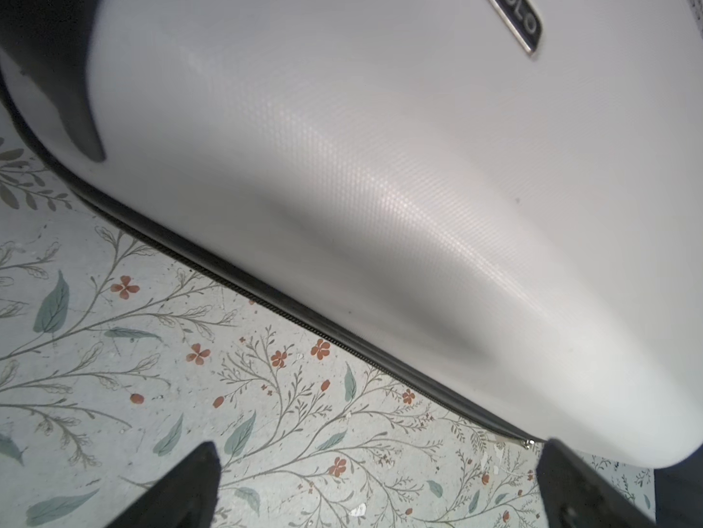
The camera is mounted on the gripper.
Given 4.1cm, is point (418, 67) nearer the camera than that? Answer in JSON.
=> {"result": false}
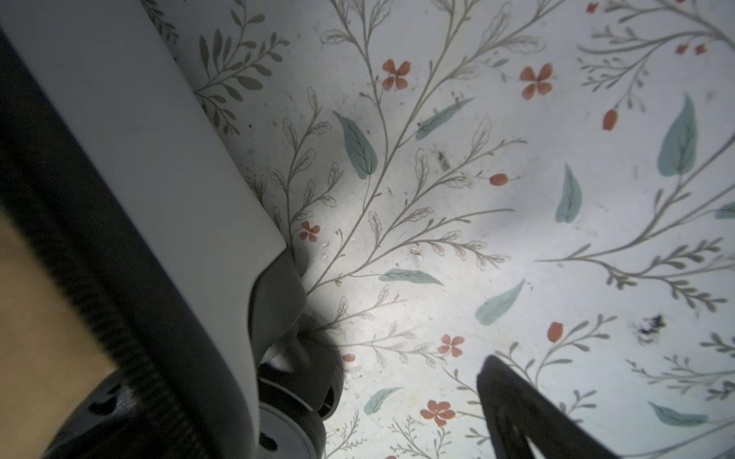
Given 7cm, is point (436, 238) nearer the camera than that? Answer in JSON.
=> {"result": false}
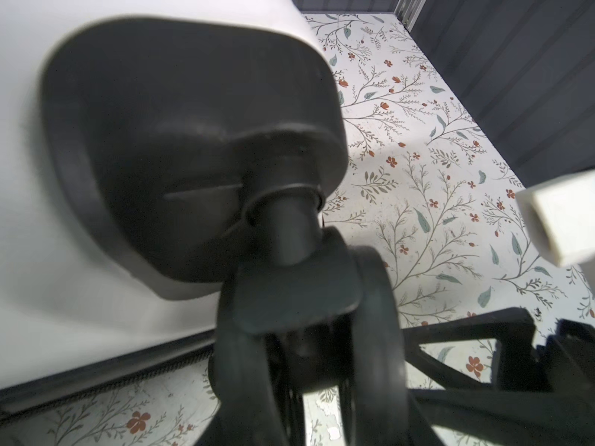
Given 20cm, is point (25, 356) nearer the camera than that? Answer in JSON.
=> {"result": true}
